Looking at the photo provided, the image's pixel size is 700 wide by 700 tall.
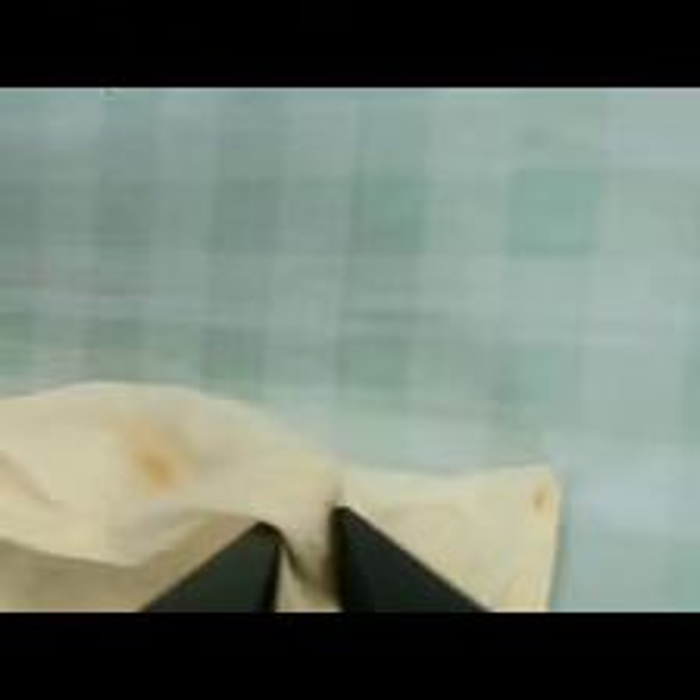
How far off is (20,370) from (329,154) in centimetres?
23.4

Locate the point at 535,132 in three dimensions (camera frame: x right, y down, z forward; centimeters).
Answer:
(10.8, -11.9, 33.4)

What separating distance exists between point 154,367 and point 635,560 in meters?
0.264

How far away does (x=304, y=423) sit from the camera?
0.375 metres

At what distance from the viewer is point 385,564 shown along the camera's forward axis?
154mm

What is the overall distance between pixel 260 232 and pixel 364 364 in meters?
0.092

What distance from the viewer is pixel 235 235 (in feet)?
1.280

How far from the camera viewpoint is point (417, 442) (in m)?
0.353

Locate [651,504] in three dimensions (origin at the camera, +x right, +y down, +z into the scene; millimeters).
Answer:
(152, 51, 314)

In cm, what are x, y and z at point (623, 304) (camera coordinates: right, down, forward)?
(14.2, -3.7, 31.8)

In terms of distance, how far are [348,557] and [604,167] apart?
0.243 meters

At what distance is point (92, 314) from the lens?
42.4 centimetres

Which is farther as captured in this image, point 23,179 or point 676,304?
point 23,179

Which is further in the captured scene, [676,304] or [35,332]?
[35,332]

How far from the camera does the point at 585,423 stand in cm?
32.3

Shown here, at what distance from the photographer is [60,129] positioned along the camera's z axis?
43.5 cm

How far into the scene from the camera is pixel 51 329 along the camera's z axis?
435mm

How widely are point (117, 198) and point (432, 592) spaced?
0.344 meters

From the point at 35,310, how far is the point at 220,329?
12.8cm

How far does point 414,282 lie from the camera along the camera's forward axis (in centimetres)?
35.4
